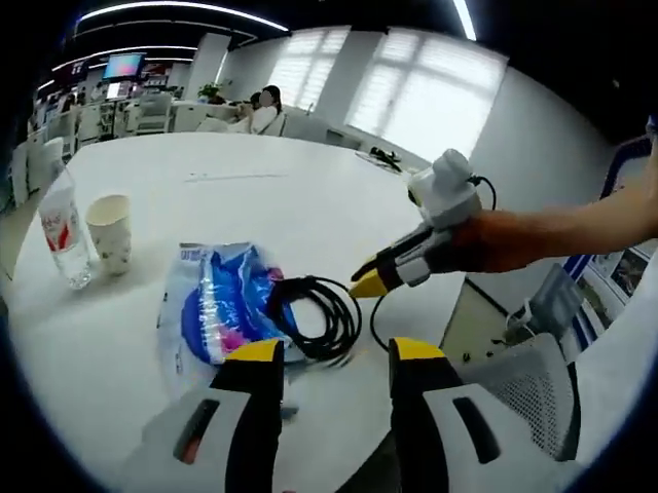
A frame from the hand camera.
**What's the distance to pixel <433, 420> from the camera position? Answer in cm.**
approx. 4.6 cm

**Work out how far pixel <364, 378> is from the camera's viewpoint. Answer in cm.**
approx. 20.6 cm

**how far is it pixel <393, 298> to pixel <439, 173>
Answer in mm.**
approx. 214 mm

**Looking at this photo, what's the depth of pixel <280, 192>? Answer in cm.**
approx. 51.0 cm

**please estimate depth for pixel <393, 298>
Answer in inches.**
approx. 13.2 in

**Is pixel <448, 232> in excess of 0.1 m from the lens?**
yes

